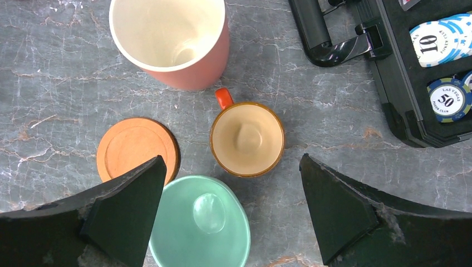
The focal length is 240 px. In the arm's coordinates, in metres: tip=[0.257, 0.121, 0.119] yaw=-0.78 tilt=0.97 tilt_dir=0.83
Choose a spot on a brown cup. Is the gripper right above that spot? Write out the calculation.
Brown cup: at (246, 133)
Where the gripper would land: (236, 159)
Gap right in the image ≈ 0.009 m
Gap up in the image ≈ 0.026 m
Image right, in the arm's axes = (cos(yaw), sin(yaw)) = (cos(-0.78), sin(-0.78)) = (0.711, -0.703)
Image up, in the arm's axes = (-sin(yaw), cos(yaw)) = (0.703, 0.711)
Move = gap right * image right + gap up * image up = 0.009 * (0.711, -0.703) + 0.026 * (0.703, 0.711) = (0.025, 0.012) m
Target = tip + move = (0.257, 0.121) + (0.025, 0.012) = (0.282, 0.133) m
Length of the move = sqrt(0.025^2 + 0.012^2) = 0.028 m
Lined up (within 0.02 m)? 0.028 >= 0.02, so no
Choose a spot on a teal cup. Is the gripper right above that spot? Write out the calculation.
Teal cup: at (200, 235)
Where the gripper would land: (236, 159)
Gap right in the image ≈ -0.039 m
Gap up in the image ≈ -0.080 m
Image right, in the arm's axes = (cos(yaw), sin(yaw)) = (cos(-0.78), sin(-0.78)) = (0.711, -0.703)
Image up, in the arm's axes = (-sin(yaw), cos(yaw)) = (0.703, 0.711)
Move = gap right * image right + gap up * image up = -0.039 * (0.711, -0.703) + (-0.080) * (0.703, 0.711) = (-0.084, -0.029) m
Target = tip + move = (0.257, 0.121) + (-0.084, -0.029) = (0.173, 0.092) m
Length of the move = sqrt((-0.084)^2 + (-0.029)^2) = 0.089 m
Lined up (within 0.02 m)? 0.089 >= 0.02, so no
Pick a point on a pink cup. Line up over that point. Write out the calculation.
Pink cup: at (171, 33)
Where the gripper would land: (236, 159)
Gap right in the image ≈ -0.065 m
Gap up in the image ≈ 0.124 m
Image right, in the arm's axes = (cos(yaw), sin(yaw)) = (cos(-0.78), sin(-0.78)) = (0.711, -0.703)
Image up, in the arm's axes = (-sin(yaw), cos(yaw)) = (0.703, 0.711)
Move = gap right * image right + gap up * image up = -0.065 * (0.711, -0.703) + 0.124 * (0.703, 0.711) = (0.041, 0.134) m
Target = tip + move = (0.257, 0.121) + (0.041, 0.134) = (0.298, 0.255) m
Length of the move = sqrt(0.041^2 + 0.134^2) = 0.140 m
Already lined up (within 0.02 m)? 0.140 >= 0.02, so no
